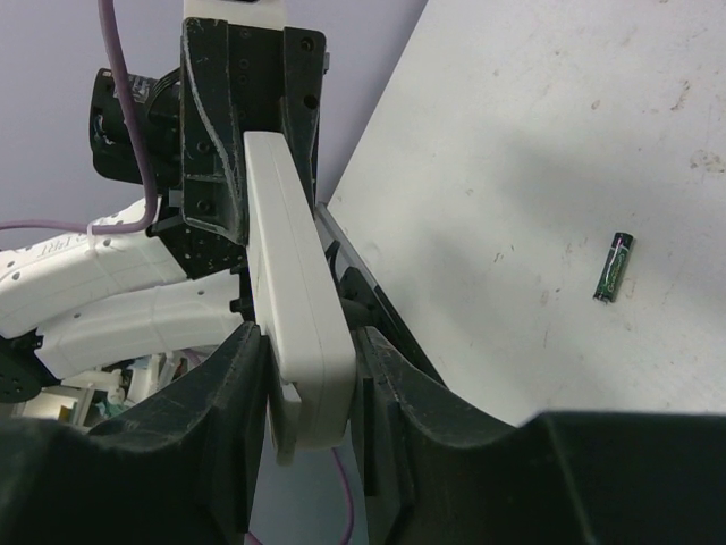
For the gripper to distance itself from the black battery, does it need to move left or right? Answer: left
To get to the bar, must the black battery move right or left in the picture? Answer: left
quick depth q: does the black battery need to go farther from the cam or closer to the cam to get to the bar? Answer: closer
